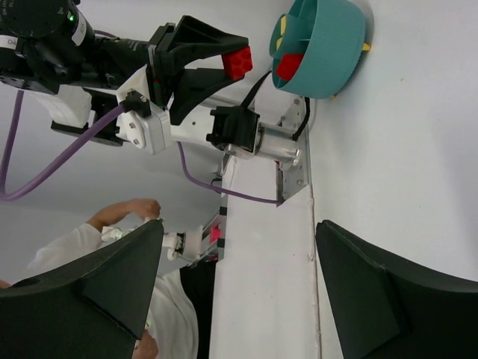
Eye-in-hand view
How wide does the held red lego located at 240,60 measure? -> From the image, the width of the held red lego located at 240,60 is estimated at 3.5 centimeters.
If I drew a straight line from the held red lego located at 240,60 to the bowl located at 332,55, how long would it be? -> From the held red lego located at 240,60 to the bowl it is 13.5 centimeters.
Compare the held red lego located at 240,60 with the yellow lego located at 283,26: which one is closer to the camera? -> When the held red lego located at 240,60 and the yellow lego located at 283,26 are compared by distance to the camera, the closer is the held red lego.
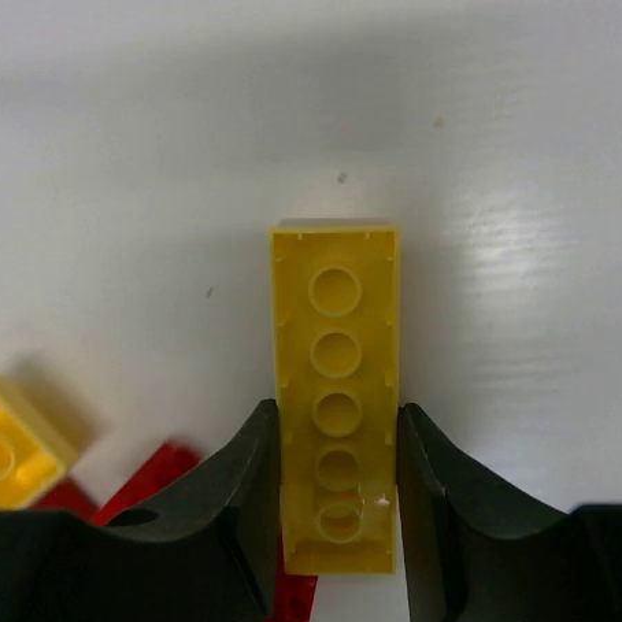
How wide does the long yellow lego measure? -> From the image, the width of the long yellow lego is estimated at 3.0 centimeters.
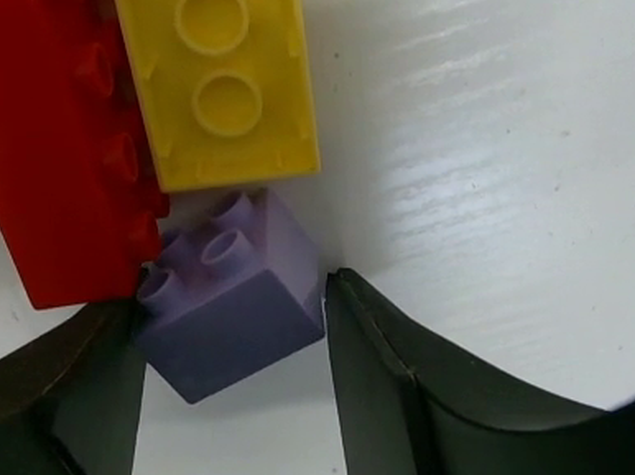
How wide does the lilac brick located at 229,273 measure? -> From the image, the width of the lilac brick located at 229,273 is estimated at 4.2 centimeters.
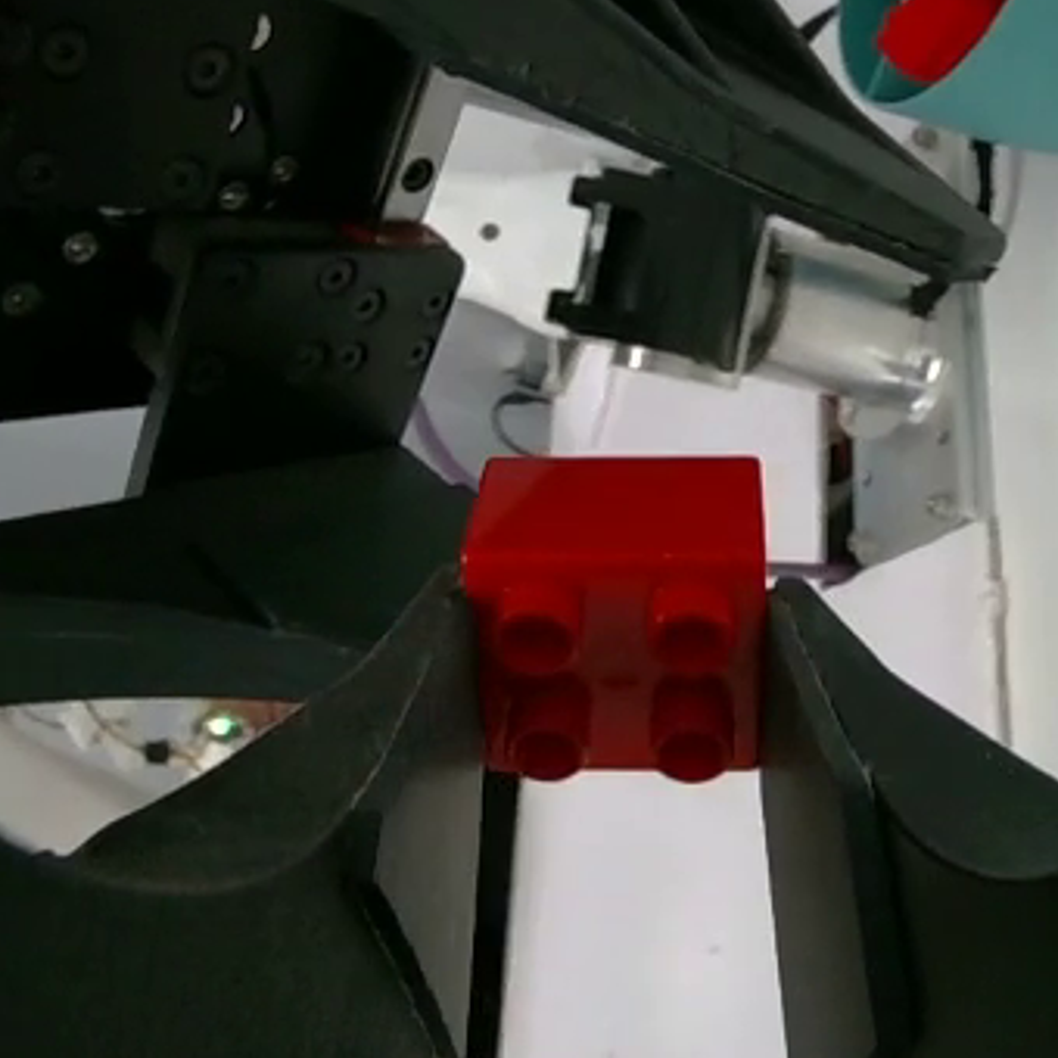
How wide does the small red plastic lego brick measure? -> From the image, the width of the small red plastic lego brick is estimated at 3.0 centimeters.
